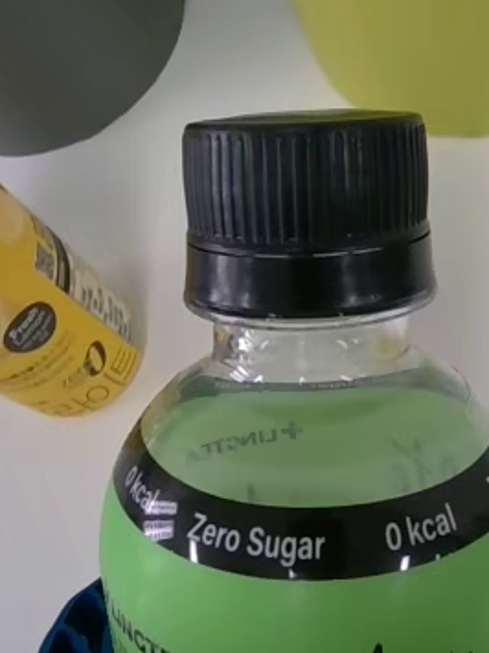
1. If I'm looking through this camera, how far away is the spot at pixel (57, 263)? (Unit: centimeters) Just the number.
25.8
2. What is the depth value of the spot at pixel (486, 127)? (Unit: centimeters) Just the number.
31.1
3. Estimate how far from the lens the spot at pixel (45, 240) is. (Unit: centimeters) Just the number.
25.4
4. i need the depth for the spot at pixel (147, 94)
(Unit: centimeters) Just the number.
37.7
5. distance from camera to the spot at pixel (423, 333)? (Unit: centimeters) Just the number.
29.4
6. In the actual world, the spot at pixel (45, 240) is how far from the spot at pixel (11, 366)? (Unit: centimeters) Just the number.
4.6
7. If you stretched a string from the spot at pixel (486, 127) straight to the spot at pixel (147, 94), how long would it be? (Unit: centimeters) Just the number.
17.1
